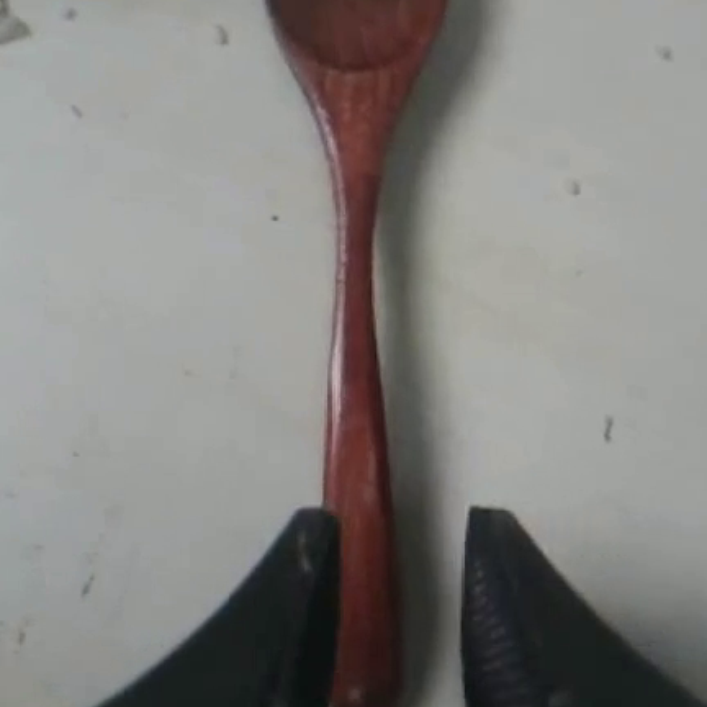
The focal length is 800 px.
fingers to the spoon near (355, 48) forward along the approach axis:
3 in.
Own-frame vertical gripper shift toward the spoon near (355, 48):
Up.
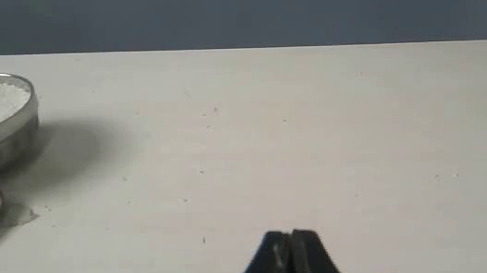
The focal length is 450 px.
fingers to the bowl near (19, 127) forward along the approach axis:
11 in.
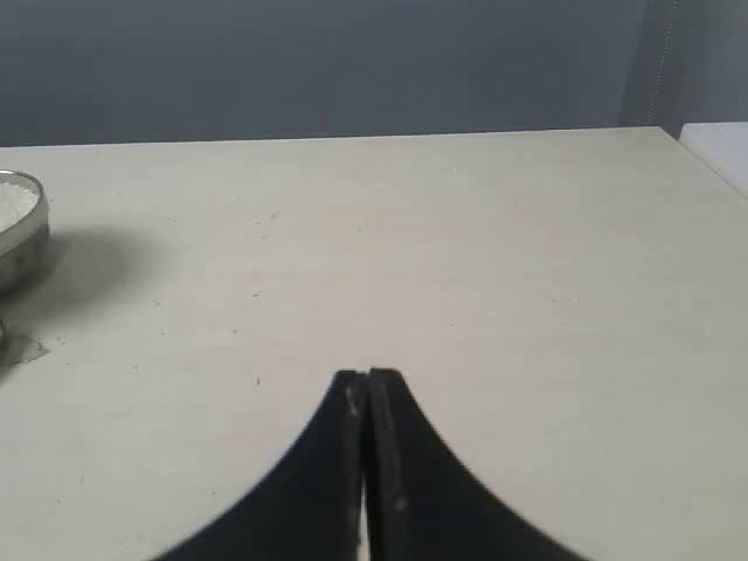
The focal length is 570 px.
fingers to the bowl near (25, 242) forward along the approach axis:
11 in.
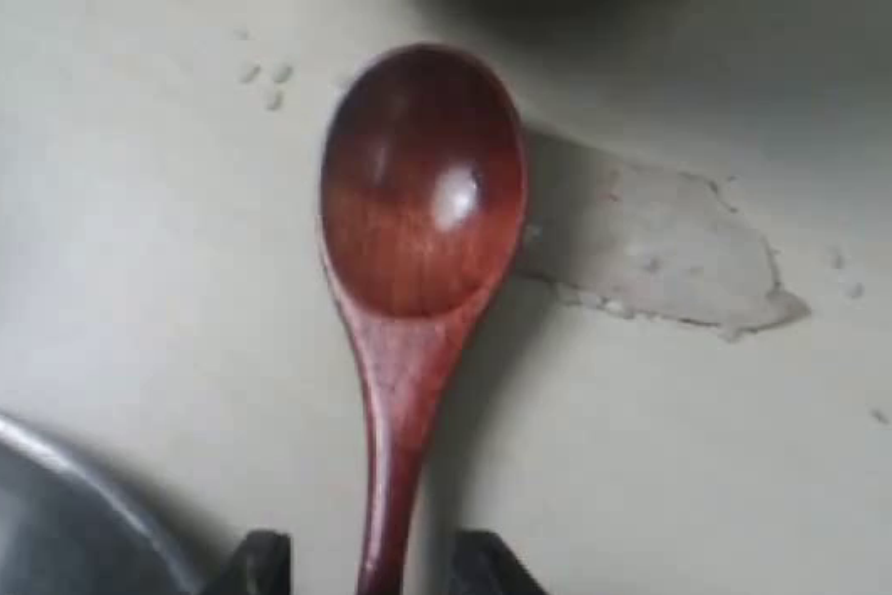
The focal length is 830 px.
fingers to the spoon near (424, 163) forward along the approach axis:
2 in.
